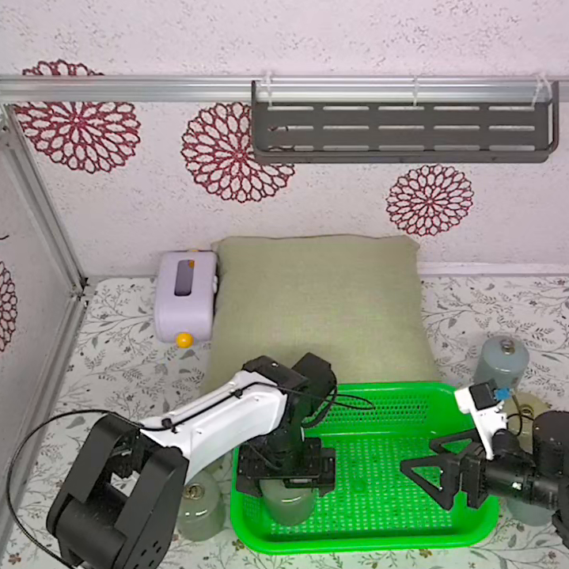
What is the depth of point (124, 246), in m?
1.218
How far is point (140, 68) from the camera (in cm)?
94.1
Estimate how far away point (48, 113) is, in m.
0.993
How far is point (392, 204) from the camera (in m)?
1.162
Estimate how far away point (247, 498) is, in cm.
84.3
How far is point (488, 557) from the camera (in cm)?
87.6
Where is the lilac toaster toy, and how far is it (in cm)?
(185, 282), 110.0 cm
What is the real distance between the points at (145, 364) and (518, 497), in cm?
71.2
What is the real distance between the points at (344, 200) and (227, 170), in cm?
22.9
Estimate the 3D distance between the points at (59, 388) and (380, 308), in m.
0.608
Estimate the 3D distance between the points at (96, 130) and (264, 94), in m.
0.312
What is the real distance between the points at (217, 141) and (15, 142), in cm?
33.7
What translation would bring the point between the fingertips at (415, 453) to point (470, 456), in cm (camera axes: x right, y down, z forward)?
5.1, -1.5, -9.0
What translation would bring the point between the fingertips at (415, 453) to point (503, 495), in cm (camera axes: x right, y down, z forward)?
9.4, 3.4, -7.8
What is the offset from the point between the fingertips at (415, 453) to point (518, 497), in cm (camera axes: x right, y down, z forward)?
10.8, 3.3, -9.0
